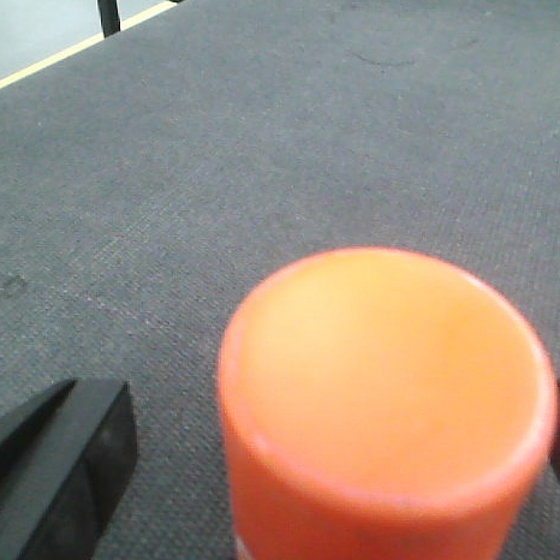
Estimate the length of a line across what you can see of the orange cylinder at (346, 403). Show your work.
Physical size ≈ 4.1 cm
Endpoints: (220, 403), (555, 403)
Size in the image = 555 − 220 = 335 px
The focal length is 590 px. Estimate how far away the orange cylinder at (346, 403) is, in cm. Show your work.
Distance = focal length × physical size / size in the image = 590 × 4.1 / 335 = 7.2 cm
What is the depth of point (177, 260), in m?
0.186
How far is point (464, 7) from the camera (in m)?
0.385
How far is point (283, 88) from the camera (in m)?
0.280
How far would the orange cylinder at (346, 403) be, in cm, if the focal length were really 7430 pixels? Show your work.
Distance = focal length × physical size / size in the image = 7430 × 4.1 / 335 = 90.9 cm
